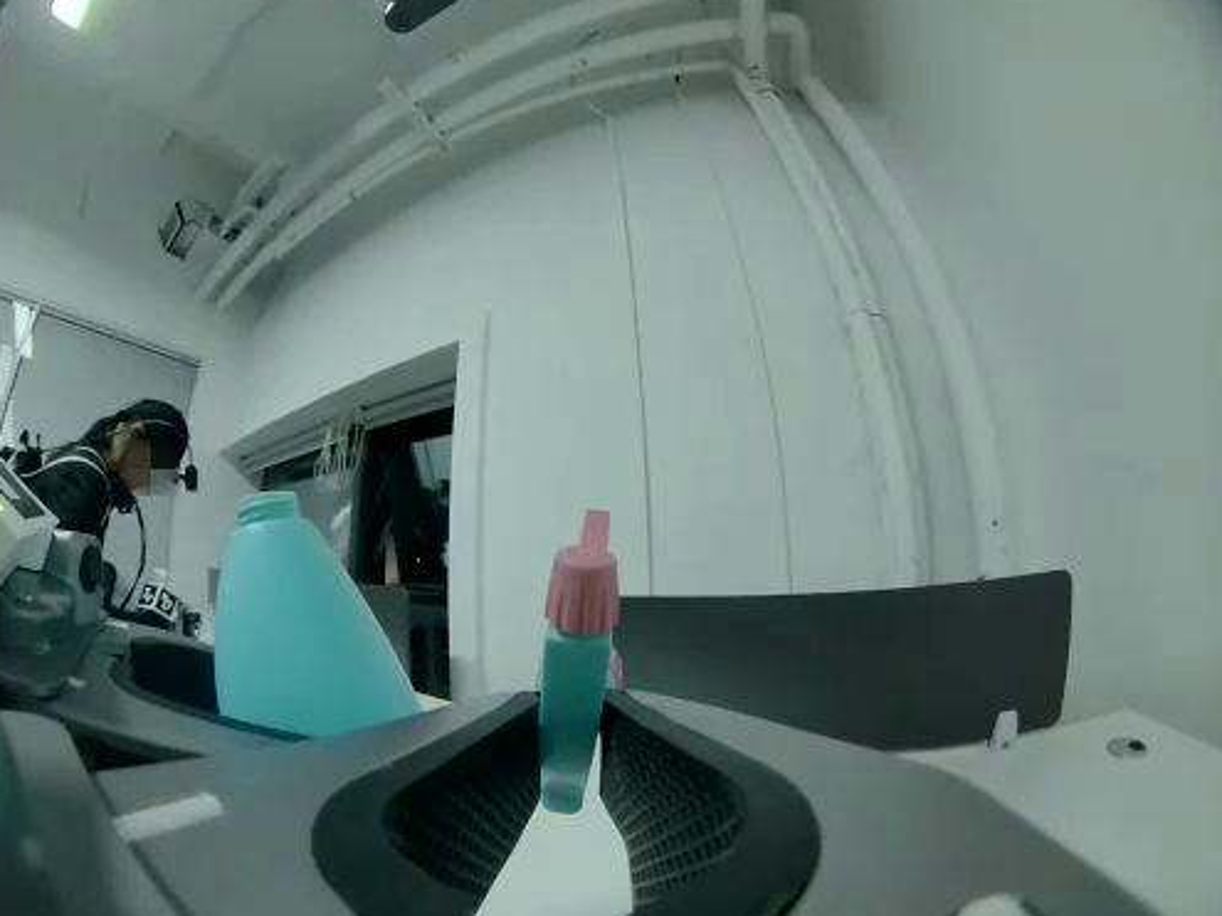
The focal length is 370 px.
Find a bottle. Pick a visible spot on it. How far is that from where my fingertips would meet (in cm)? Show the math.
Where the fingertips would meet: pixel (548, 671), depth ≈ 10.7 cm
Bottle: pixel (583, 586), depth ≈ 8.7 cm
Ahead = object depth - fingertip depth = 8.7 - 10.7 = -2.0 cm
Right of the fingertips ≈ 1.0 cm
Down from the fingertips ≈ -3.1 cm
Distance = √(ahead² + right² + down²) = √((-2.0)² + 1.0² + (-3.1)²) = 3.8 cm
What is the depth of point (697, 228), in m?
0.885
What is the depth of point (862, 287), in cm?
63.3
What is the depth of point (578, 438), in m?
0.923
